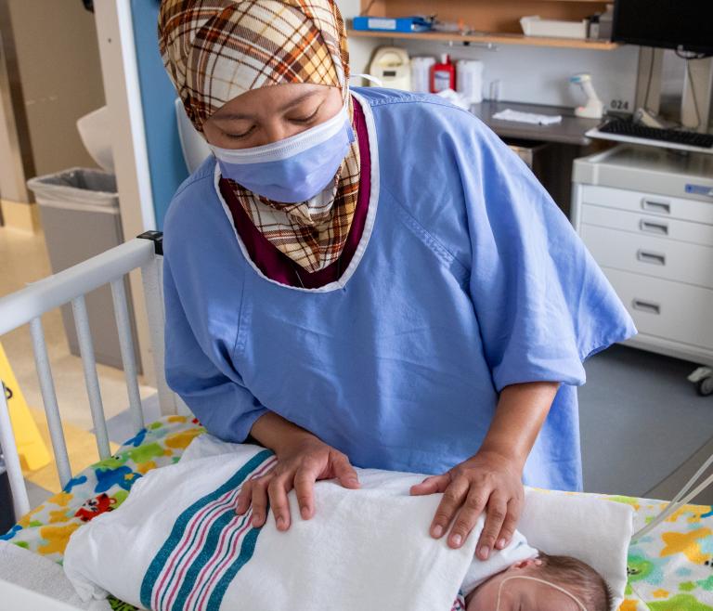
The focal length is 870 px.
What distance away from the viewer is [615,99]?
11.8ft

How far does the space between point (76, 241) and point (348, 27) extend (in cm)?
156

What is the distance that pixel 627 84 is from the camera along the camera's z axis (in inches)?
140

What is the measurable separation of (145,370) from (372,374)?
2378 millimetres

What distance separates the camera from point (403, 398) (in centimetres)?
120

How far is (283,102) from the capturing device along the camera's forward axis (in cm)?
103

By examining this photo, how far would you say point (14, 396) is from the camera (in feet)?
9.11

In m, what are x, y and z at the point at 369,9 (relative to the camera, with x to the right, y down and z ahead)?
(0.06, -1.35, 3.98)

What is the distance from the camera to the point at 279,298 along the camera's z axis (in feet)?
3.94

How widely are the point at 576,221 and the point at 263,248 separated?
7.45ft

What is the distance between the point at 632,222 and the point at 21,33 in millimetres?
3304

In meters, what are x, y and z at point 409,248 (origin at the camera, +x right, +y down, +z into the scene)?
(0.07, -0.08, 1.16)

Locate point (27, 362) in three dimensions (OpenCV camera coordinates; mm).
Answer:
(-1322, 229, 3514)

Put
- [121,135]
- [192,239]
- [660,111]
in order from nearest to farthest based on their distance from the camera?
[192,239] < [121,135] < [660,111]

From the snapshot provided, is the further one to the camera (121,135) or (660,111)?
(660,111)

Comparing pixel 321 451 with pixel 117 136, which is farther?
pixel 117 136

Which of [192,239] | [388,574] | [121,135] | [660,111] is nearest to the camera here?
[388,574]

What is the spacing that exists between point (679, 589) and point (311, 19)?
87 centimetres

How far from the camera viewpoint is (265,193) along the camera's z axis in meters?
1.12

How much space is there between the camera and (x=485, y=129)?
1.18 metres

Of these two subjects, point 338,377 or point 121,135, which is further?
point 121,135

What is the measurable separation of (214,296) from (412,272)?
0.28m

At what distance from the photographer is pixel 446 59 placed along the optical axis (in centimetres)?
383
